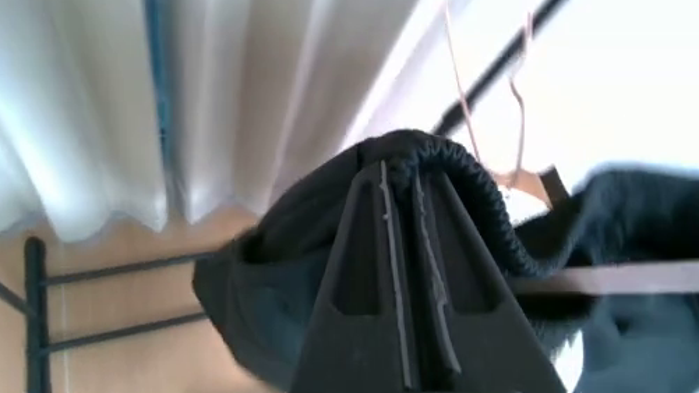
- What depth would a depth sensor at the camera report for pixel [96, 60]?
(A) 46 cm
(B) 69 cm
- B
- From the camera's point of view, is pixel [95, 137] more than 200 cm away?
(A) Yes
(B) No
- B
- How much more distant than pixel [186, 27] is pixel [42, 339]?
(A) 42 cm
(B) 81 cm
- A
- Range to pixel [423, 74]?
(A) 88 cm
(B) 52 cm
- A
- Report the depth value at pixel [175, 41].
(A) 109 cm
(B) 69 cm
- B
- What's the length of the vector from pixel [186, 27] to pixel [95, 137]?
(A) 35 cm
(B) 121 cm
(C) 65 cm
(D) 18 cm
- A
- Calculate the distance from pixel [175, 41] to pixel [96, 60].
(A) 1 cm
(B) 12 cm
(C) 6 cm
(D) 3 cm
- B
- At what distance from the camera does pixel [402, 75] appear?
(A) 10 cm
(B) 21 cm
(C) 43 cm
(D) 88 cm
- D
